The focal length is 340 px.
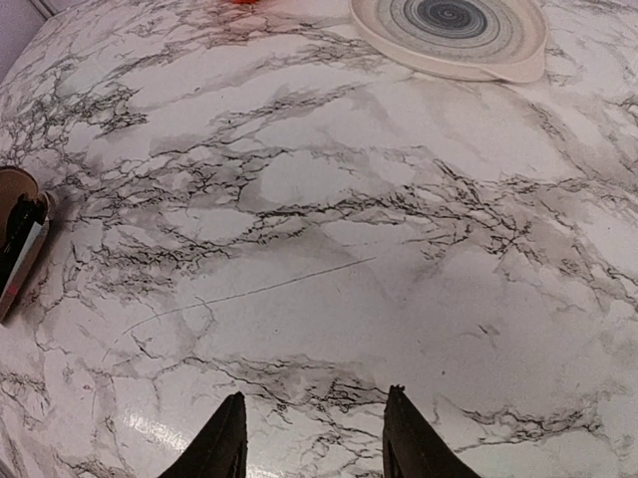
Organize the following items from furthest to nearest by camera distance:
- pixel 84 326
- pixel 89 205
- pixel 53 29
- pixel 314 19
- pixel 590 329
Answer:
pixel 53 29, pixel 314 19, pixel 89 205, pixel 84 326, pixel 590 329

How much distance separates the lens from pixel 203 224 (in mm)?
237

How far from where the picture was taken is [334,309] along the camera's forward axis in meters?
0.200

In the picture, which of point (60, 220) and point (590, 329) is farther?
point (60, 220)

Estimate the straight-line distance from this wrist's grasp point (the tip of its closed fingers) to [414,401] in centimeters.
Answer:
10.7

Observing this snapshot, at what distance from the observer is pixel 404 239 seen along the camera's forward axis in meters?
0.206

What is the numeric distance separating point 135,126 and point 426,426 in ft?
1.085

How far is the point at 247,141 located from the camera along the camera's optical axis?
25.4cm

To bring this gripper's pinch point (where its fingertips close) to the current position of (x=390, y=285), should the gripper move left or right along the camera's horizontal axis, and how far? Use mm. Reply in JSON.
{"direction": "right", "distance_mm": 46}

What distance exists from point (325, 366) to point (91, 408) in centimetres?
18.7

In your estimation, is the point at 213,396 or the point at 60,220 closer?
the point at 213,396

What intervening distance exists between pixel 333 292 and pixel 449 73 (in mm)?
182

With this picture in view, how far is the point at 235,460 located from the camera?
0.262 ft

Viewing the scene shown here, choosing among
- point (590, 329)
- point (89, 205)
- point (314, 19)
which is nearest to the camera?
point (590, 329)

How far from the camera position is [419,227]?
0.680ft

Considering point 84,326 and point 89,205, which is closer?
point 84,326

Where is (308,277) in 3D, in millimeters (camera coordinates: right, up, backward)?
(-1, -25, -210)

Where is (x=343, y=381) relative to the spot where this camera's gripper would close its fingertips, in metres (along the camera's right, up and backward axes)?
(0.018, -0.032, -0.092)

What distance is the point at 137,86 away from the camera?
314 millimetres

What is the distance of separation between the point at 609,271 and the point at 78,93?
56.6 centimetres

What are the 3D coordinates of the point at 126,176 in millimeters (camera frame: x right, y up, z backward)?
(-162, 52, -270)

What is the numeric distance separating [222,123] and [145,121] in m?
0.090

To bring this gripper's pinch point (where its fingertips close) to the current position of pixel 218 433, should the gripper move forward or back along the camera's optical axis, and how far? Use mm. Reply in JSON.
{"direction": "back", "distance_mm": 24}

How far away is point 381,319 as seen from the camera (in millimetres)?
193

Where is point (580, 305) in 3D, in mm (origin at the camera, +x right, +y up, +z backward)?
(171, -44, -169)

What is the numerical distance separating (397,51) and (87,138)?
1.033 ft

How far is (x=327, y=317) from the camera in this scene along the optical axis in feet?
0.655
